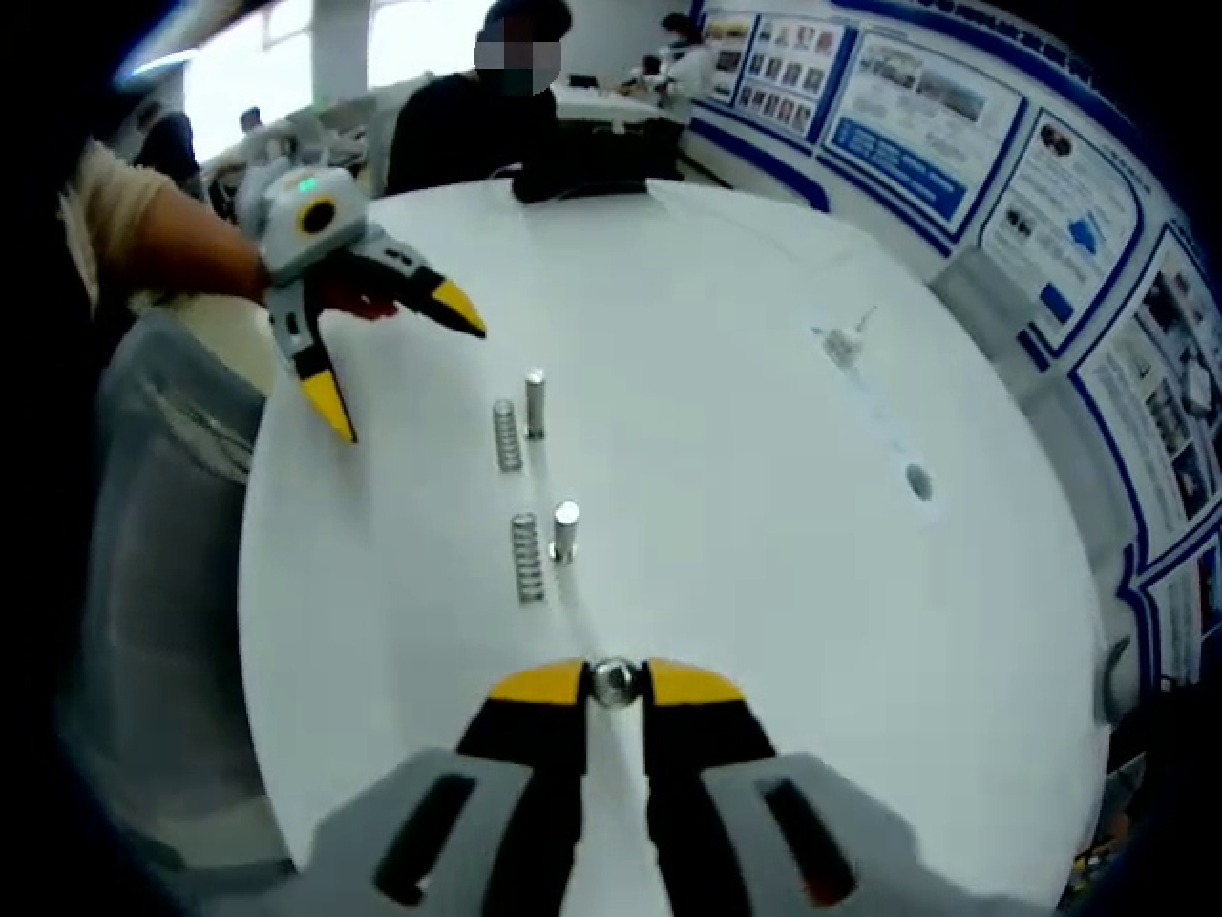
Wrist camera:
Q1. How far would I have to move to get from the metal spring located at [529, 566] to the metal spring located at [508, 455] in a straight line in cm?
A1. 7.8 centimetres

